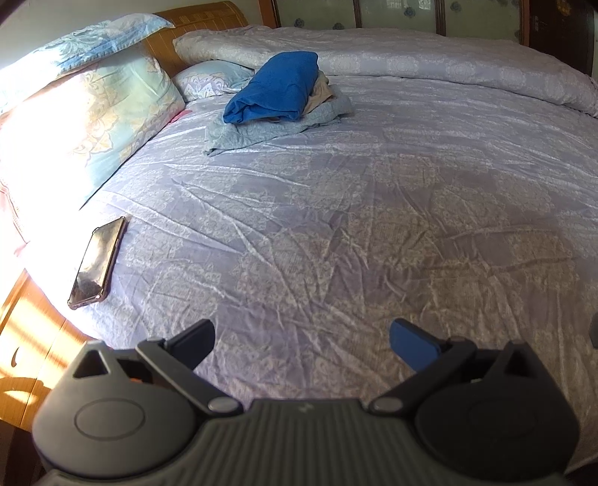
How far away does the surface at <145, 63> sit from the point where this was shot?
56.2cm
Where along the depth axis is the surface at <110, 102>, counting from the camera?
48.9cm
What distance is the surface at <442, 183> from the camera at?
32.5cm
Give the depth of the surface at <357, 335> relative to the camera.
20.7cm
